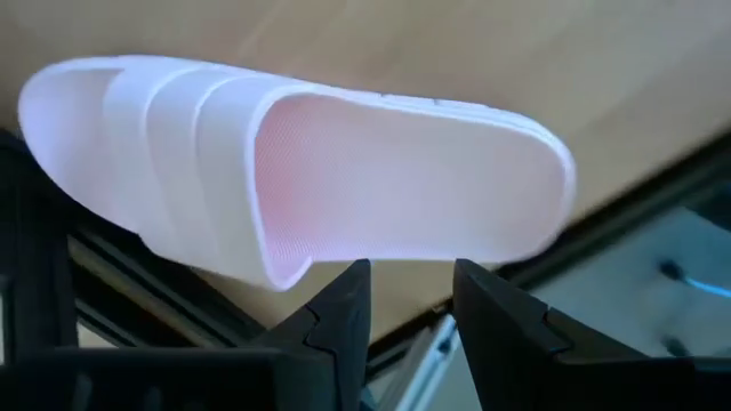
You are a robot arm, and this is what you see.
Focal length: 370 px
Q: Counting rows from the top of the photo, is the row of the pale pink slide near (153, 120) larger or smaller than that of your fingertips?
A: smaller
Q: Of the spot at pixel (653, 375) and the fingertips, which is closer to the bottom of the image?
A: the spot at pixel (653, 375)
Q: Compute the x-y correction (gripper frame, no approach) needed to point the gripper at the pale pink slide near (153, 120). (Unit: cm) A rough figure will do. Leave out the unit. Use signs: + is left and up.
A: (+10, +4)
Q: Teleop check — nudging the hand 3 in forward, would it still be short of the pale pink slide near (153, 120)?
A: no
